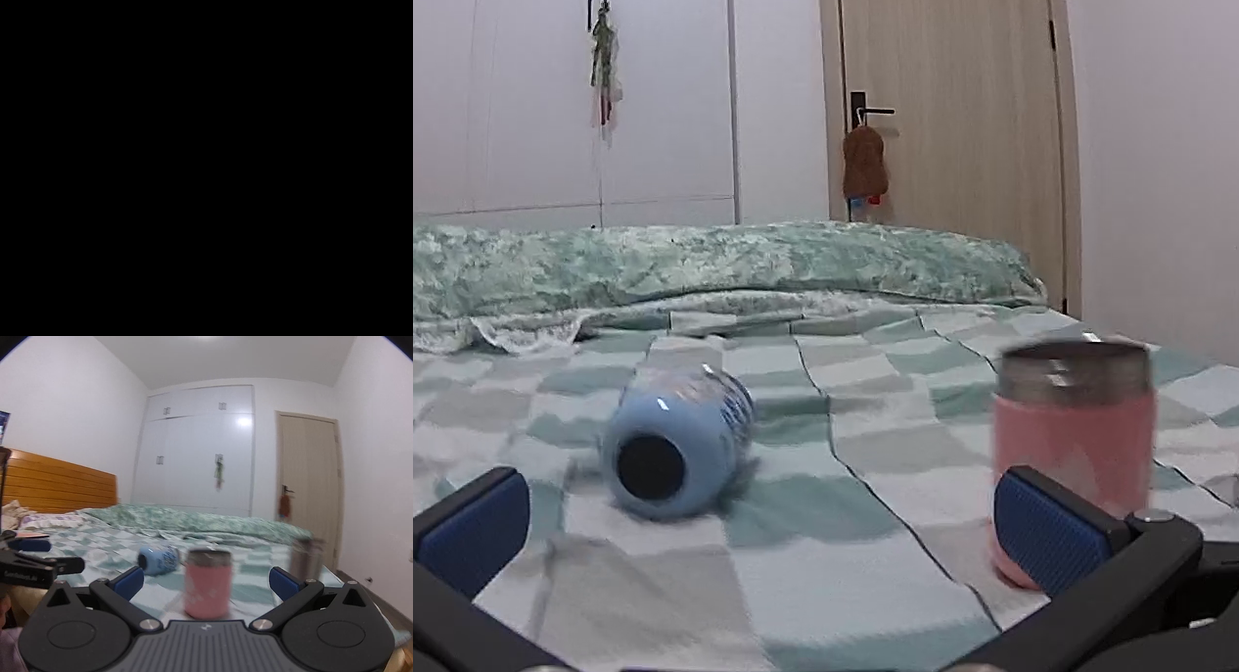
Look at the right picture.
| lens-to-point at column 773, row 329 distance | 43.6 inches |
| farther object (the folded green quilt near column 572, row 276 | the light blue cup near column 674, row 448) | the folded green quilt |
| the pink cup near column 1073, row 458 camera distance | 12.3 inches |
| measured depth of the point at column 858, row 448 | 22.8 inches |
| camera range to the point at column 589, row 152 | 88.1 inches |
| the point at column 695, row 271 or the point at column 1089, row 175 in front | the point at column 695, row 271 |
